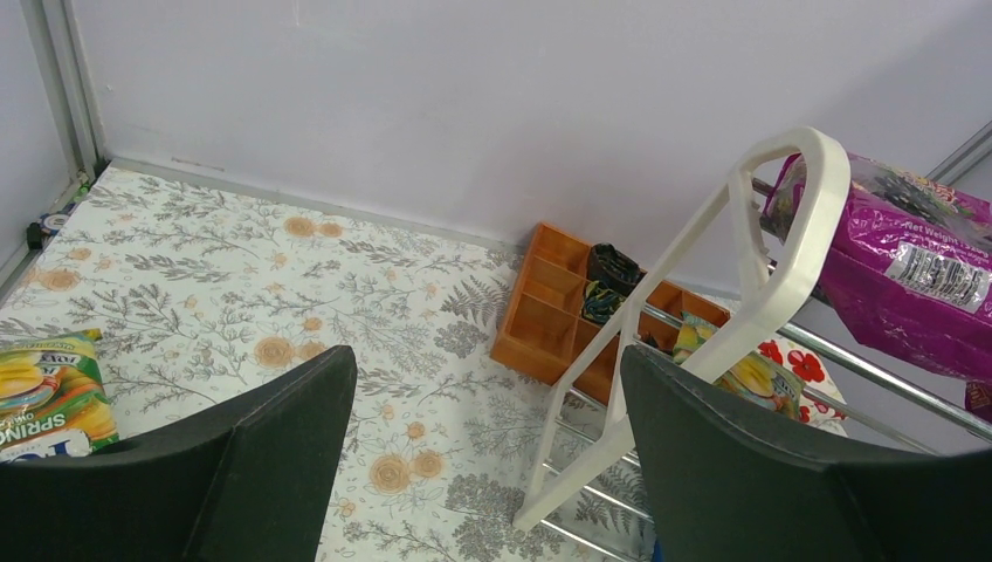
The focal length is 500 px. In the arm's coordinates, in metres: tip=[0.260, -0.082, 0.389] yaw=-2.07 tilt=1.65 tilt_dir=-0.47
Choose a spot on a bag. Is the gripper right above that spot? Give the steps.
Bag: pixel (56, 418)
Going straight down, the gripper lands: below the picture
Gap right in the picture ≈ -0.248 m
Gap up in the picture ≈ 0.114 m
Picture right, in the arm's axes = (cos(yaw), sin(yaw)) = (cos(-2.07), sin(-2.07)) = (-0.479, -0.878)
Picture up, in the arm's axes = (-sin(yaw), cos(yaw)) = (0.878, -0.479)
Move = gap right × picture right + gap up × picture up = -0.248 × (-0.479, -0.878) + 0.114 × (0.878, -0.479) = (0.219, 0.163) m
Goal = tip + move = (0.260, -0.082) + (0.219, 0.163) = (0.479, 0.081) m
Length of the move = √(0.219² + 0.163²) = 0.273 m
Lined up (within 0.02 m)? 0.273 ≥ 0.02, so no
